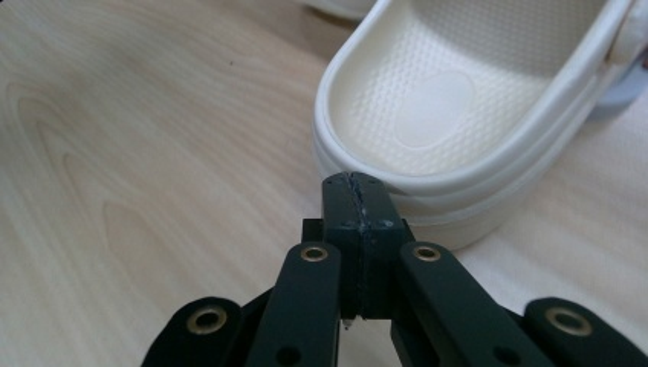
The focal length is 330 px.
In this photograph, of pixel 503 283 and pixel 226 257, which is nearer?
pixel 503 283

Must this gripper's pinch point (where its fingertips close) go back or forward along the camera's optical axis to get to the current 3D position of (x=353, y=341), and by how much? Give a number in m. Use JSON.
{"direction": "forward", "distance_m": 0.019}

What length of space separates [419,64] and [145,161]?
16.5cm

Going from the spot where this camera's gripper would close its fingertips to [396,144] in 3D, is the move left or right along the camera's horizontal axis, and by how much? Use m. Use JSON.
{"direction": "right", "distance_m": 0.024}

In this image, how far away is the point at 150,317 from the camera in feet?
0.503

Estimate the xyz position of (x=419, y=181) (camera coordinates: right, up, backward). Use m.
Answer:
(0.029, 0.001, -0.098)

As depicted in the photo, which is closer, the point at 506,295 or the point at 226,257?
the point at 506,295

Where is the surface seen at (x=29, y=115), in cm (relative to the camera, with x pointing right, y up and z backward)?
(-21.5, 5.1, -24.2)

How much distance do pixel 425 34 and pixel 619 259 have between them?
0.129 m

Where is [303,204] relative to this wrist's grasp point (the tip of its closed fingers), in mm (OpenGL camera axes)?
(-18, -2, -52)

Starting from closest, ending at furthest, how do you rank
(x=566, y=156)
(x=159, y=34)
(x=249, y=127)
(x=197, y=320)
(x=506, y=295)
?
(x=197, y=320), (x=506, y=295), (x=566, y=156), (x=249, y=127), (x=159, y=34)

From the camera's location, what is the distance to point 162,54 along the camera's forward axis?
0.244 m

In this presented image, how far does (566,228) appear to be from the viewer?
0.136 meters

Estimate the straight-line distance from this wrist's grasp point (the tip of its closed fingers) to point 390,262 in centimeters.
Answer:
3.5

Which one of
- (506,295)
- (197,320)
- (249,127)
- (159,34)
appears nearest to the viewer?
(197,320)

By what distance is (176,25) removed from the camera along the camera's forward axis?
25.8 centimetres

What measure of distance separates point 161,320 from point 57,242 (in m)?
0.086

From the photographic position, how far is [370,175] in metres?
0.109

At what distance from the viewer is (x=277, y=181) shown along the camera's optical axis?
17.4 centimetres

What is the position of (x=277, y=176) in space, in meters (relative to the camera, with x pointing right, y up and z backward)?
(-0.024, 0.004, -0.175)

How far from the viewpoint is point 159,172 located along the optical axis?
0.192 meters

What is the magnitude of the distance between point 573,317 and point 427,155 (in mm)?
93

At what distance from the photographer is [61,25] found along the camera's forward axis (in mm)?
293

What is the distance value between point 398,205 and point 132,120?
0.193 m

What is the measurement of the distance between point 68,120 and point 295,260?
0.243 metres

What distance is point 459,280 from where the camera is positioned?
65mm

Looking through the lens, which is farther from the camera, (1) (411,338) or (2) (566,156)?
(2) (566,156)
